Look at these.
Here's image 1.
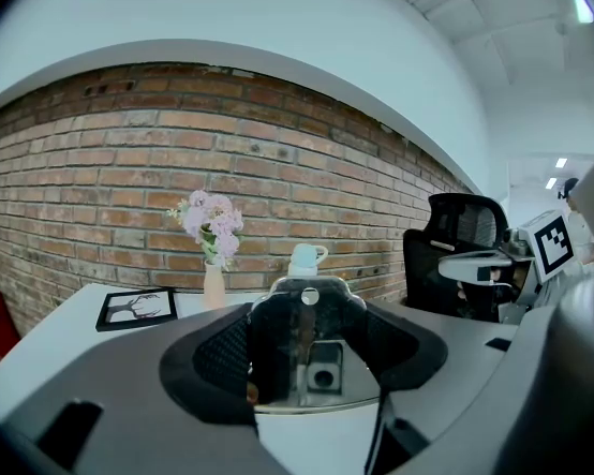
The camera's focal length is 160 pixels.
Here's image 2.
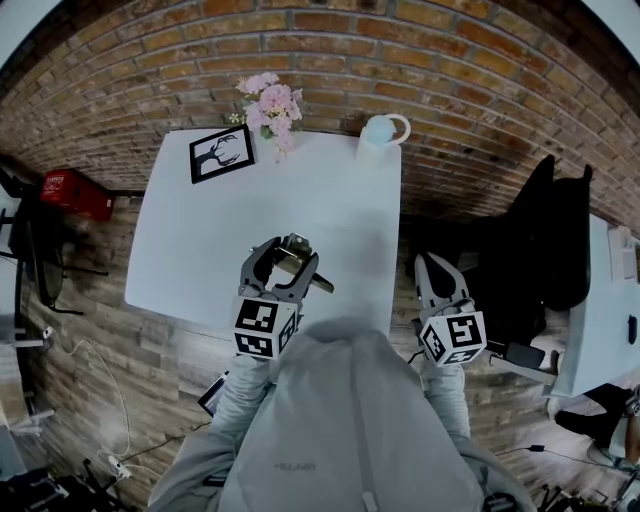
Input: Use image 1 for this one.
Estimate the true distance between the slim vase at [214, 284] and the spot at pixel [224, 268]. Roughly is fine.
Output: About 8 centimetres apart.
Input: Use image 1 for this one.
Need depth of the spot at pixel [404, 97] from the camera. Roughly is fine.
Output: 40 centimetres or so.
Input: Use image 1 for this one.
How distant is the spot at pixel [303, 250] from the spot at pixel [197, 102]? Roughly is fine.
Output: About 52 centimetres.
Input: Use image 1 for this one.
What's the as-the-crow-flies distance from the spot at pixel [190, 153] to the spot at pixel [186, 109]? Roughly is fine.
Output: approx 13 centimetres
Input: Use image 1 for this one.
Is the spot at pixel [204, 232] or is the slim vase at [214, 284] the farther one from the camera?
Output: I think the slim vase at [214, 284].
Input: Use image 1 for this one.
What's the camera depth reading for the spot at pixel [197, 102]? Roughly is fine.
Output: Roughly 33 centimetres.
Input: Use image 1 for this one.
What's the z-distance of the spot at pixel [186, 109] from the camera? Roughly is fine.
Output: Estimated at 32 centimetres.
